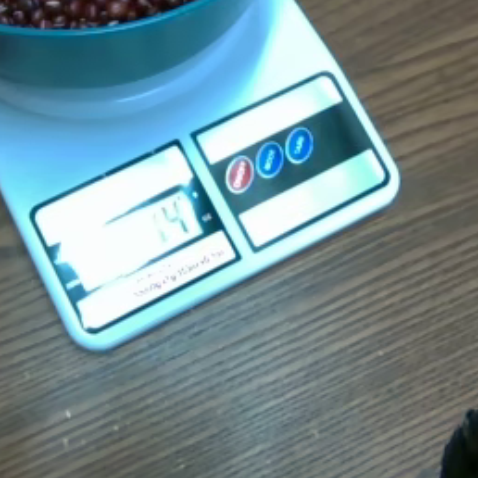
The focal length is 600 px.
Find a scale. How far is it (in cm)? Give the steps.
Position in the image: (178, 175)
Edges: (6, 199), (320, 41)
Size in pixels = sqrt((320 - 6)^2 + (199 - 41)^2) = 352 px
Real size ≈ 15.1 cm
Depth = focal length * real size / size in pixels = 600 * 15.1 / 352 = 25.7 cm
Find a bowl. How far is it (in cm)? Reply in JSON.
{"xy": [113, 54], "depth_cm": 18.8}
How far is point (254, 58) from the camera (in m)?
0.258
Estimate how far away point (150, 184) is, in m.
0.244
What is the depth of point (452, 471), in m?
0.099
